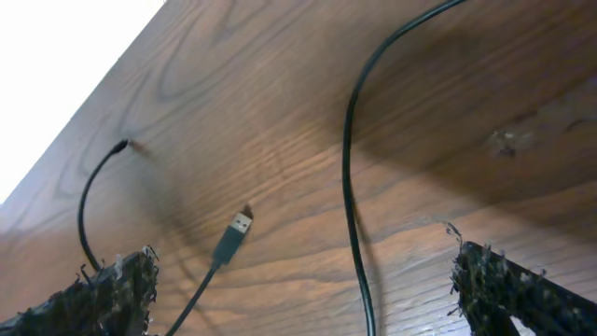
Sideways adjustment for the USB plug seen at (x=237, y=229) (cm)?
left: 4.8
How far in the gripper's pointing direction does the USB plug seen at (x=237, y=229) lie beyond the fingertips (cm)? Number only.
13.1
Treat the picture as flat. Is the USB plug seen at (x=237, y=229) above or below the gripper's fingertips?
above
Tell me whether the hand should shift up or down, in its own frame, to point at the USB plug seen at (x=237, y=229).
down
